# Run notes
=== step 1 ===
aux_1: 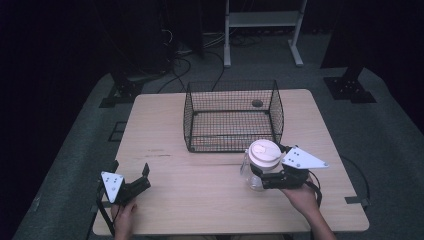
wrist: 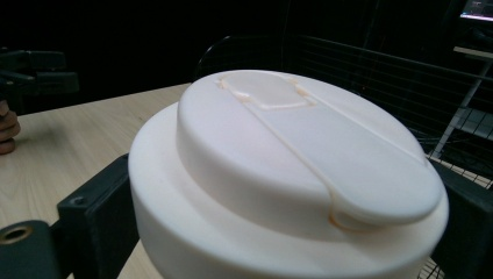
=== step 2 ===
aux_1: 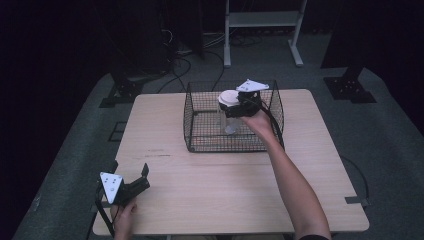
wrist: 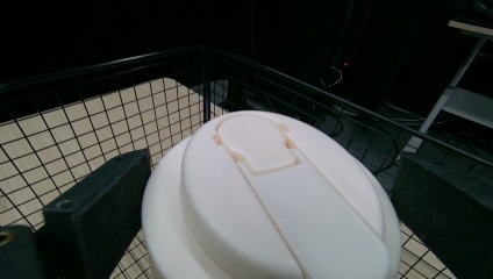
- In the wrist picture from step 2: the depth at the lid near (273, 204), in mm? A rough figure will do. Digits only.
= 70
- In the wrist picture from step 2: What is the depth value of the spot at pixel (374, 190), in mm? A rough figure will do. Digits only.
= 76
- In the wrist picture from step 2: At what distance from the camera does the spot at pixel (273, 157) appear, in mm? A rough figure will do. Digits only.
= 85
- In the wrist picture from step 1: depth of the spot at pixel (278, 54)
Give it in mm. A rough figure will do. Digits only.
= 1695
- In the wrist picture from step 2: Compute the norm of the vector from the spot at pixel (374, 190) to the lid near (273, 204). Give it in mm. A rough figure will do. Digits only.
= 32
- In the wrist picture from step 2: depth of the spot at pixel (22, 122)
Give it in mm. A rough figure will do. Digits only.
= 379
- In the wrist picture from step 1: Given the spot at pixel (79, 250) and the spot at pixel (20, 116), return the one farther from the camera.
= spot at pixel (20, 116)
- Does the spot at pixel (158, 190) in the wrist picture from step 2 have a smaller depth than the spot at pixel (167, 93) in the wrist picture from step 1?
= yep
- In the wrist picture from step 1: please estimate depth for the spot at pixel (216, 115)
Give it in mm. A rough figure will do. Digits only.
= 71
